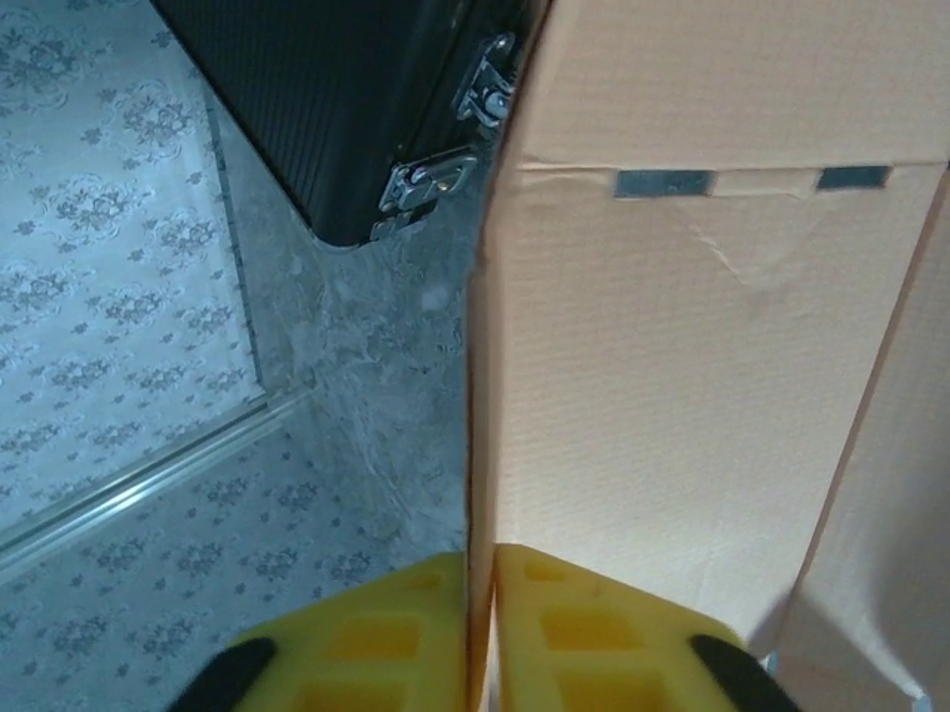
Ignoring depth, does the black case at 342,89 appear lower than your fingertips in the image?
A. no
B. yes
A. no
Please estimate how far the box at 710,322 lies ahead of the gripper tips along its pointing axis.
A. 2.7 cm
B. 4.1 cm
B. 4.1 cm
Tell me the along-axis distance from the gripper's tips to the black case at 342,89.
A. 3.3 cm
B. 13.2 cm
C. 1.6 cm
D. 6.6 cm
B. 13.2 cm
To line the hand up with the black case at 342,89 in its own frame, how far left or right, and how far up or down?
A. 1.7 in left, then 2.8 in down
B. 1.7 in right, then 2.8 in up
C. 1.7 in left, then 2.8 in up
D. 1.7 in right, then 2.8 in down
C. 1.7 in left, then 2.8 in up
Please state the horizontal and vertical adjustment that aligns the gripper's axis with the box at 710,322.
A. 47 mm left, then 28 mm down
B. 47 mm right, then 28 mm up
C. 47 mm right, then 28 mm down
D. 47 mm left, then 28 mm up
B. 47 mm right, then 28 mm up
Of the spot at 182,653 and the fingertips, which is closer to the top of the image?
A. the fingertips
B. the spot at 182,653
A. the fingertips
